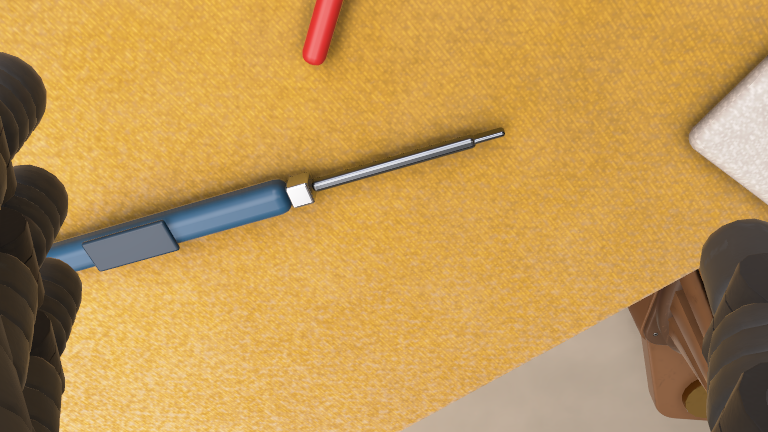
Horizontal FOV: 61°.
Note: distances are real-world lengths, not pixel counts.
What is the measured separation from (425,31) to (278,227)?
0.16 meters

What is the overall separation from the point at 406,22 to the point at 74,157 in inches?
8.86

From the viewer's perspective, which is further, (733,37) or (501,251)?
(501,251)

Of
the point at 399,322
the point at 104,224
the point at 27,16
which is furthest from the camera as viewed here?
the point at 399,322

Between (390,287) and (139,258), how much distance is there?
0.17 meters

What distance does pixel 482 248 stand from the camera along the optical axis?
0.44 meters

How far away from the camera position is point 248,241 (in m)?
0.44

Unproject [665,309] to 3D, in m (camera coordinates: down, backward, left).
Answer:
(0.153, -1.061, -0.461)

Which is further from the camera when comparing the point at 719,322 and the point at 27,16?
the point at 27,16

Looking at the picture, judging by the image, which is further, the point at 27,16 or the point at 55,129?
the point at 55,129

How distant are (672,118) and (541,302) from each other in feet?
0.51

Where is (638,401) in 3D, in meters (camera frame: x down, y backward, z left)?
(0.450, -1.572, -0.617)

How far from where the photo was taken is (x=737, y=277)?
114 millimetres

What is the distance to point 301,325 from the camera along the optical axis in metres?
0.48

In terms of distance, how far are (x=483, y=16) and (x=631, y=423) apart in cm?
151.1

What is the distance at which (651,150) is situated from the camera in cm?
40.1

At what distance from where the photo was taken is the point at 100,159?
0.41 meters

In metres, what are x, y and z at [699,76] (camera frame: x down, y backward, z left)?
(-0.081, -0.375, -0.183)

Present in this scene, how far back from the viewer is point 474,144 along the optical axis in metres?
0.39

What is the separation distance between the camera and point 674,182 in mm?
412

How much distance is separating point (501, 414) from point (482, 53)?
138.5 centimetres

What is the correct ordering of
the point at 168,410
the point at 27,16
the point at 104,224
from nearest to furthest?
the point at 27,16 → the point at 104,224 → the point at 168,410

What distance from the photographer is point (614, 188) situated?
41.5 cm
